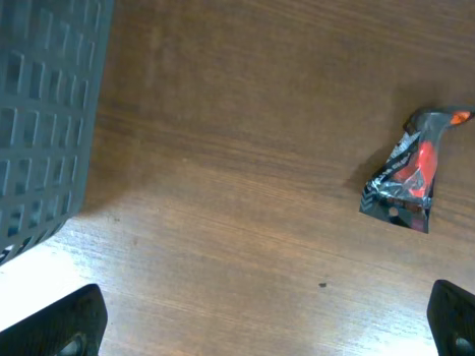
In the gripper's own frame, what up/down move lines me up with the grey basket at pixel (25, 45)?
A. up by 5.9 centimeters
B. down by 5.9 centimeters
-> A
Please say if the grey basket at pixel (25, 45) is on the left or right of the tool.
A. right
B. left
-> B
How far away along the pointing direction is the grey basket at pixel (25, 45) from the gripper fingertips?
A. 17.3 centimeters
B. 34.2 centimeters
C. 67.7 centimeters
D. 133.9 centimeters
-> A
